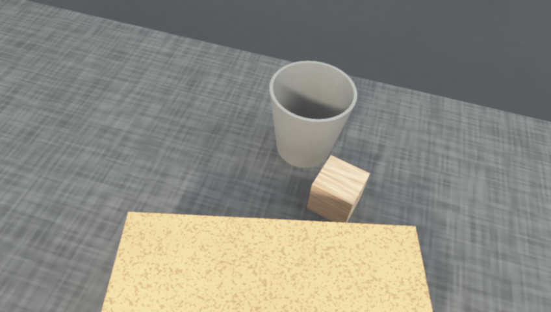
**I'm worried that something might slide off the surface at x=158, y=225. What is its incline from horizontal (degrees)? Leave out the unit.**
0

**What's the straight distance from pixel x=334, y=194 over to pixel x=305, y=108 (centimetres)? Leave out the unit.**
11.8

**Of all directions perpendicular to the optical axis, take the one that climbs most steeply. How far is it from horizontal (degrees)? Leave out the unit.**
39

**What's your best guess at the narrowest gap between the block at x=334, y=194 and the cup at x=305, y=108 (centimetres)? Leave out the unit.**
1.2

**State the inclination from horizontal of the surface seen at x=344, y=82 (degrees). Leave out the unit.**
81

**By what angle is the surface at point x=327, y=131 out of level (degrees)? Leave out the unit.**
81

